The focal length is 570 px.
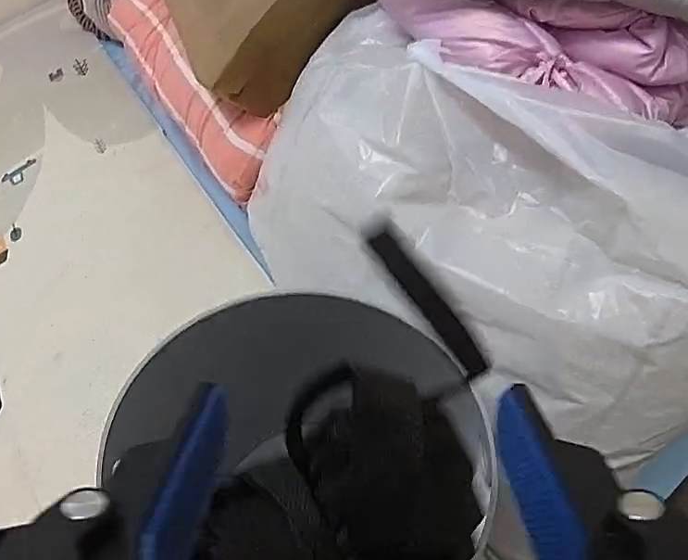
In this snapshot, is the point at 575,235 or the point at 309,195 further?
the point at 309,195

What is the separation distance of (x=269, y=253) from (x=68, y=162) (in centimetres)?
51.9

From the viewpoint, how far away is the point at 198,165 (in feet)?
2.766

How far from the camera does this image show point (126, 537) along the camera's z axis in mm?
76

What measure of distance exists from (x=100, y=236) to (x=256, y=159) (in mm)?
302

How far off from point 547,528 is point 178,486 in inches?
2.47

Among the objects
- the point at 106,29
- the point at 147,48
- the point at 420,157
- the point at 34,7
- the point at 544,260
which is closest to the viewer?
the point at 544,260

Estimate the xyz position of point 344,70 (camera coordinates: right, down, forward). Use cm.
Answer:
(0.0, -17.6, 45.8)

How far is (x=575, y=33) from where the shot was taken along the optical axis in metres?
0.413

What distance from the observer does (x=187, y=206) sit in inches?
31.23

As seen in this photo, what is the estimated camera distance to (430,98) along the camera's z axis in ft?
1.327

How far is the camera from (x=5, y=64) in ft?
3.811

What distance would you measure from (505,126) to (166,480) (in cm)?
34.8

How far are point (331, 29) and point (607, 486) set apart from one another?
577 millimetres

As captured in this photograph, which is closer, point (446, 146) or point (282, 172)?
point (446, 146)

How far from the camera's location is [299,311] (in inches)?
14.20

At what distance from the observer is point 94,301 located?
0.711 meters

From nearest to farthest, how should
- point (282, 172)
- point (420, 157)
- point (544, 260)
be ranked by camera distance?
point (544, 260)
point (420, 157)
point (282, 172)

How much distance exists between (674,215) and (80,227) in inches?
30.44

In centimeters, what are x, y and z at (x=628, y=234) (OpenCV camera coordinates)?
(18.2, -2.8, 33.2)

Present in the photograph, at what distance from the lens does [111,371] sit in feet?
2.136

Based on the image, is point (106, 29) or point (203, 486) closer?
point (203, 486)

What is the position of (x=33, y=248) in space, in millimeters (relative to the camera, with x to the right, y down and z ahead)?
(-473, -42, 776)
